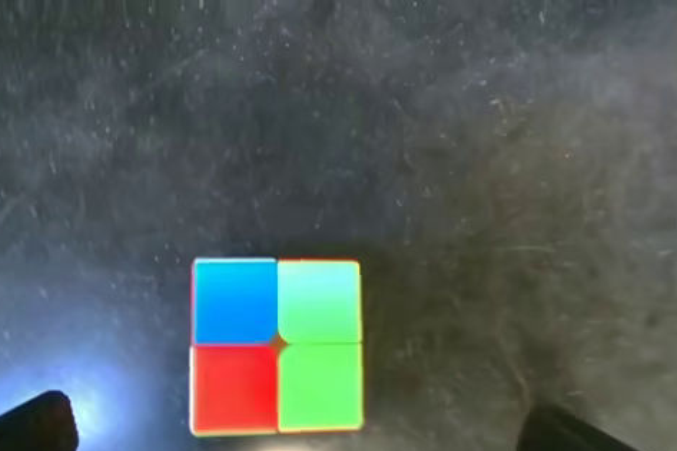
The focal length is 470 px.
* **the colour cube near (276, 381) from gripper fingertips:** 1.4 inches.
